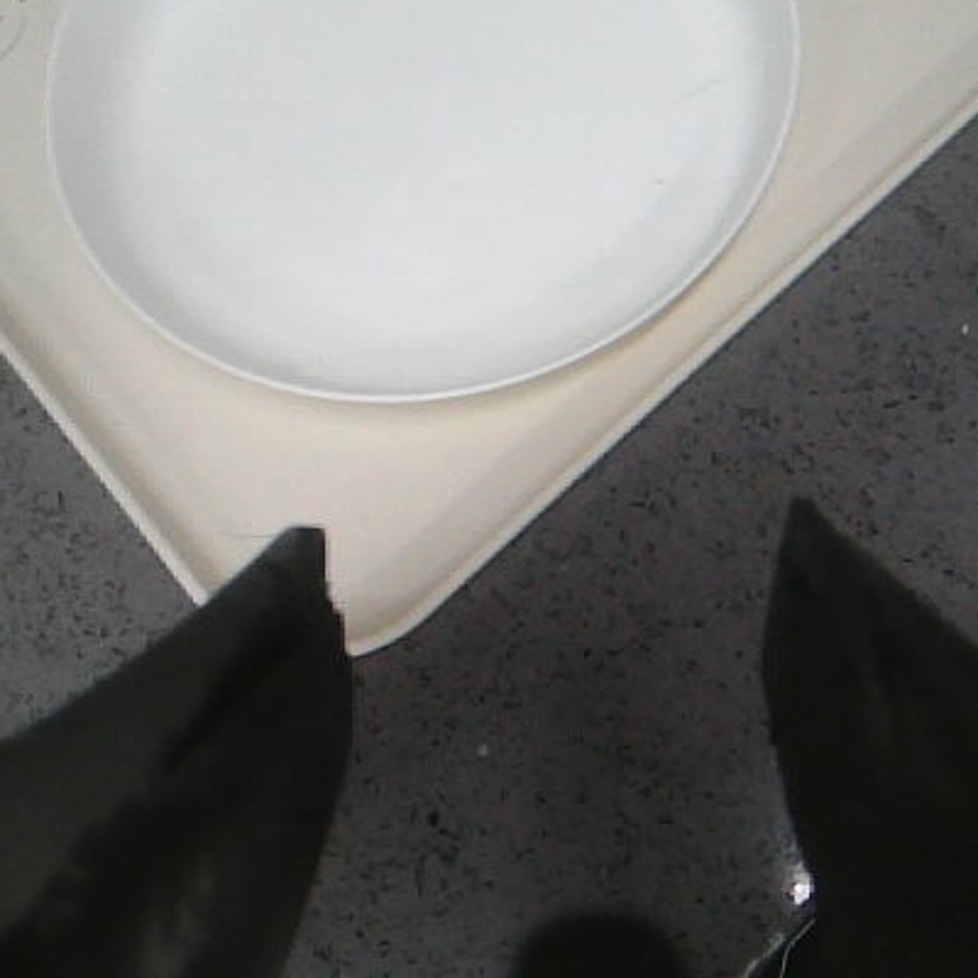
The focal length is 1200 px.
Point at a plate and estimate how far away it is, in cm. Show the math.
Pixel: (421, 86)
Edges: (47, 103), (793, 103)
Size in pixels = 793 - 47 = 746 px
True size ≈ 18.3 cm
Depth = focal length * true size / size in pixels = 1200 * 18.3 / 746 = 29.4 cm
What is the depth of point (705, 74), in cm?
30.6
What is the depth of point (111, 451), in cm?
27.9
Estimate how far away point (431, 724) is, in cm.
25.5
